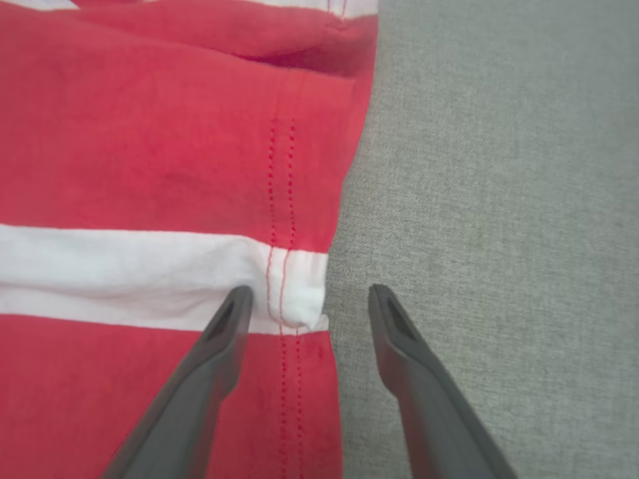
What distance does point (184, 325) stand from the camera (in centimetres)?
10.3

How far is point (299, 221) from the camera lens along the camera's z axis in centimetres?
9.4

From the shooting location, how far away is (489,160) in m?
0.13

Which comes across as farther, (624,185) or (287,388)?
(624,185)

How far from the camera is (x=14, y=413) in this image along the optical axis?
0.09 metres

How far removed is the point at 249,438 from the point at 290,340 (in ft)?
0.10

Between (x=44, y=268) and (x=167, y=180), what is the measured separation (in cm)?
4.7

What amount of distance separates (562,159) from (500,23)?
0.07m

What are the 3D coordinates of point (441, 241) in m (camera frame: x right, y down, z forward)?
(0.044, 0.001, 0.121)

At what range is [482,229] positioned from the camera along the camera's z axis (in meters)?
0.12

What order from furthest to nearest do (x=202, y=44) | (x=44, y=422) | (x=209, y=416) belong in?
1. (x=202, y=44)
2. (x=44, y=422)
3. (x=209, y=416)

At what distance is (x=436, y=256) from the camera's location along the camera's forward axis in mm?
119

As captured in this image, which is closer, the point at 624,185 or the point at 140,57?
the point at 140,57

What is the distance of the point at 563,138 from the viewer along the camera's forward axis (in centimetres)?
13.9

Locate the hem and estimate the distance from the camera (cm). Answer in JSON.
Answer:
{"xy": [281, 199], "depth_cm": 9.3}

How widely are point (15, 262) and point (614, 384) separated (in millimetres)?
200

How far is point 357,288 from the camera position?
0.373 ft

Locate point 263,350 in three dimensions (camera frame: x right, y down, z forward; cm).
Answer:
(-1.7, 3.5, 10.0)
